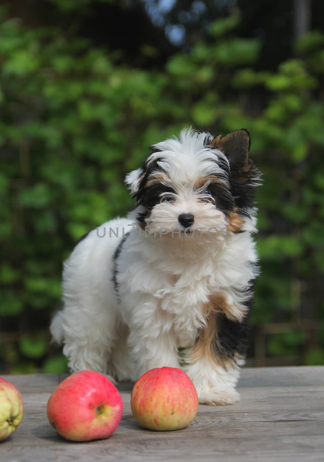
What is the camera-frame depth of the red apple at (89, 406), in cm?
208.4
